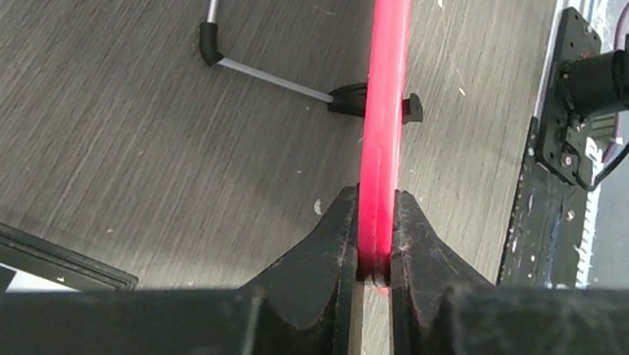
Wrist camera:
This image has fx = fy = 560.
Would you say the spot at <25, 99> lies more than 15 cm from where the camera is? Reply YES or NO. YES.
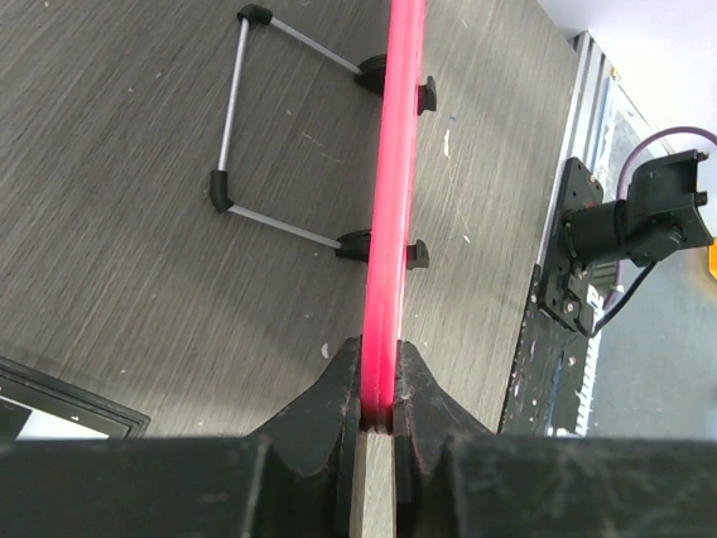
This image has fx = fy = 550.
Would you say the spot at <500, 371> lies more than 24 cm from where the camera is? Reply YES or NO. YES.
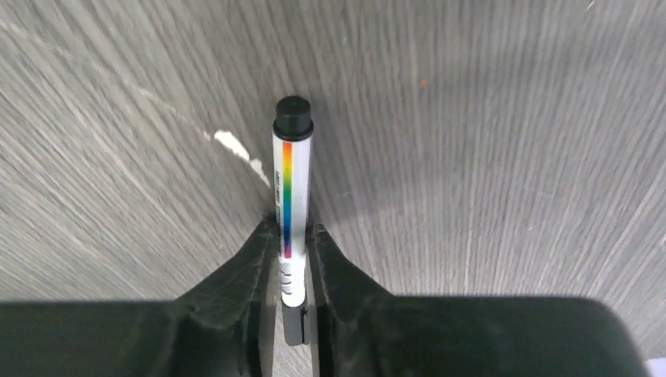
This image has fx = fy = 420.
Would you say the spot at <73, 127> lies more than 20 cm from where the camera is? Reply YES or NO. NO.
